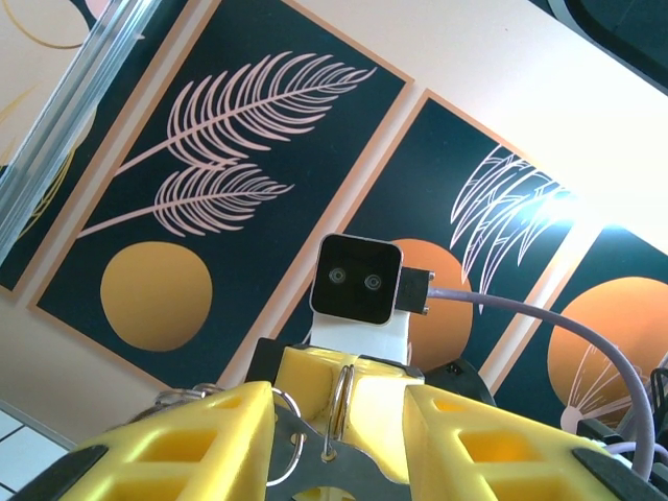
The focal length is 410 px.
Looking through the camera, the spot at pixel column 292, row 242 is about 653 mm away.
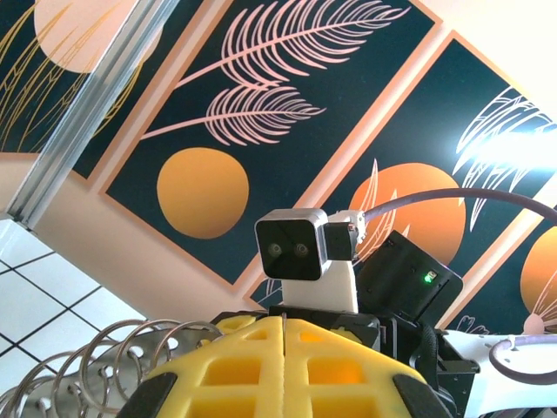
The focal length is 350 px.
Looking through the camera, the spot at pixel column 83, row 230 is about 681 mm away.
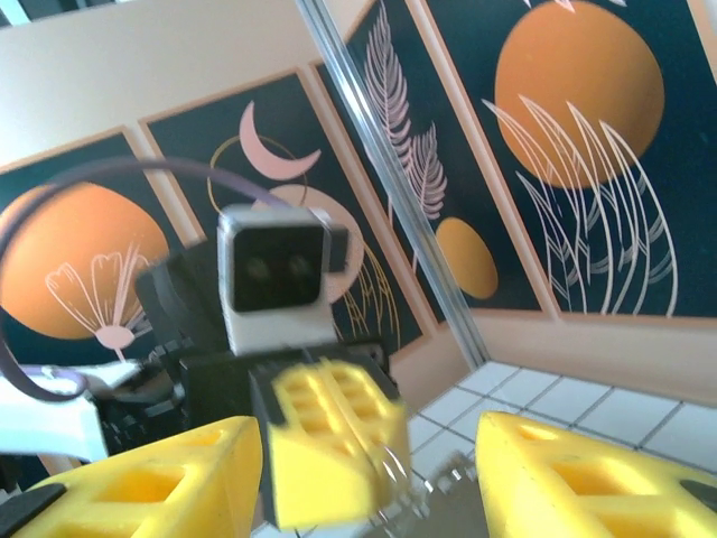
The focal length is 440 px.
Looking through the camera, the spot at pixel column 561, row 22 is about 508 mm away.
